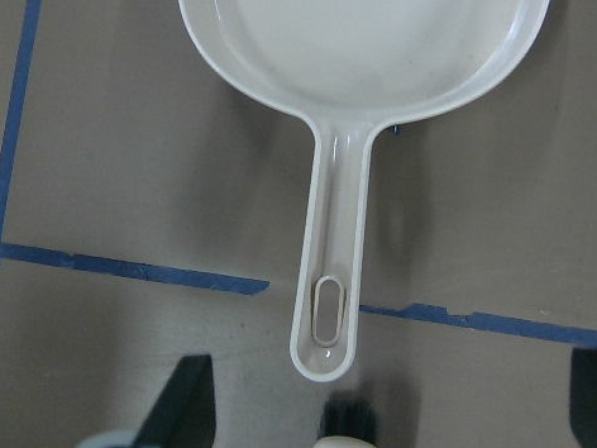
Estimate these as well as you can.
Prompt: In this photo, which way must the dustpan @ <364, 6> travel vertically to reach the handle @ <325, 310>: up or down?
Response: down

Prompt: Seen in this image, does the handle @ <325, 310> lie right or left of the gripper?
Response: left

